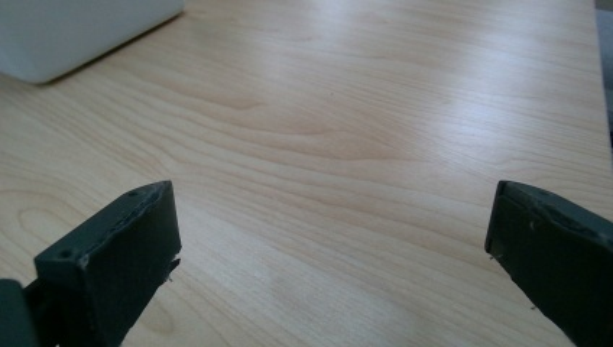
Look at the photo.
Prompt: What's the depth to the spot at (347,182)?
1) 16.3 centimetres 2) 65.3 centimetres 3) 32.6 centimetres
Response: 1

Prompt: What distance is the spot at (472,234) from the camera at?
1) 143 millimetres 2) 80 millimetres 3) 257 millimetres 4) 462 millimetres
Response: 1

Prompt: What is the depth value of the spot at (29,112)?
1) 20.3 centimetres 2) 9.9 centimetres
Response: 1

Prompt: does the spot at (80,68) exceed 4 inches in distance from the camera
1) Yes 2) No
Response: 1

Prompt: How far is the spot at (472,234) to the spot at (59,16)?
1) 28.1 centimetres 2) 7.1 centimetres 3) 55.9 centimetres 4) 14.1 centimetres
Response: 1

